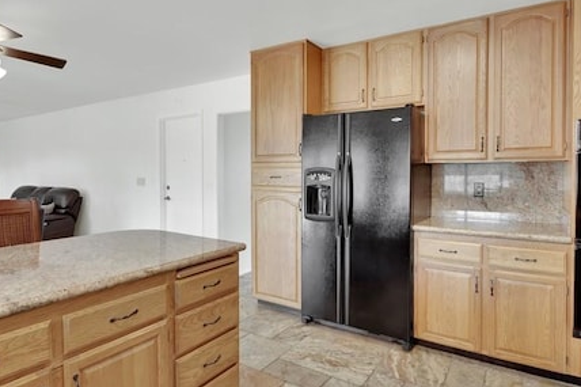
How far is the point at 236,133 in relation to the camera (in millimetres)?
4470

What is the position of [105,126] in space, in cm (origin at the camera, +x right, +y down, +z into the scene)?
(-287, -104, 554)

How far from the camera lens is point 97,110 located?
5.65 meters

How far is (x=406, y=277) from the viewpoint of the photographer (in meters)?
2.52

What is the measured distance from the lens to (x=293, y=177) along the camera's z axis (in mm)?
3038

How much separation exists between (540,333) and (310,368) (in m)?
1.40

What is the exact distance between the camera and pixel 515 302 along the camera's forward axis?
2237 millimetres

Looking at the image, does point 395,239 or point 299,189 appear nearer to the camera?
point 395,239

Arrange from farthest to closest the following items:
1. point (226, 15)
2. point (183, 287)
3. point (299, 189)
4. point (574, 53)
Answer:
point (299, 189), point (226, 15), point (574, 53), point (183, 287)

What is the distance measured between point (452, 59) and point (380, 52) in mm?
540

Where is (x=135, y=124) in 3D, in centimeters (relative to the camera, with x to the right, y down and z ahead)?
(-222, -100, 512)

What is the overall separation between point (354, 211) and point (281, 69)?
1339mm

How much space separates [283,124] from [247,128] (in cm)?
153

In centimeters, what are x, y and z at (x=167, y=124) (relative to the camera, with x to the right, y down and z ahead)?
(-164, -93, 479)

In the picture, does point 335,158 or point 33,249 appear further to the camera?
point 335,158

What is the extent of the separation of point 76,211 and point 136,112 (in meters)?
2.02

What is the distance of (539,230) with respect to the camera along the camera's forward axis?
89.6 inches

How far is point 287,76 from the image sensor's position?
2989 mm

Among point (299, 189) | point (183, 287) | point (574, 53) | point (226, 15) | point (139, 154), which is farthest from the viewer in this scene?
point (139, 154)

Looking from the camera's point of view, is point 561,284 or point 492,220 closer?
point 561,284

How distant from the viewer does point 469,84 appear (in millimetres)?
2468

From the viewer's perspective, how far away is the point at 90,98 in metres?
5.24

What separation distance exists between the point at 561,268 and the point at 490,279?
1.23 feet
